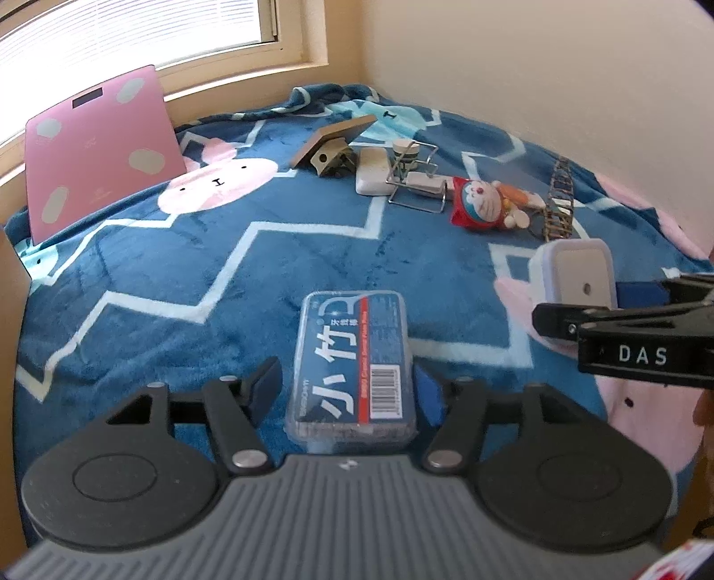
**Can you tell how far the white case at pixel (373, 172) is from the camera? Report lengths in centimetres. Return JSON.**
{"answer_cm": 33.8}

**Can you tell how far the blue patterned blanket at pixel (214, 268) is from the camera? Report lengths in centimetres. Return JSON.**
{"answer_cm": 25.1}

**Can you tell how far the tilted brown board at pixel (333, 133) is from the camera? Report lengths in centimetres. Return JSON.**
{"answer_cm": 32.5}

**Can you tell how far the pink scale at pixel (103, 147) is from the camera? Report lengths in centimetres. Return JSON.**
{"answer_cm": 36.2}

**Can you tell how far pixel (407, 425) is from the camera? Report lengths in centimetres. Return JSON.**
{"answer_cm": 11.0}

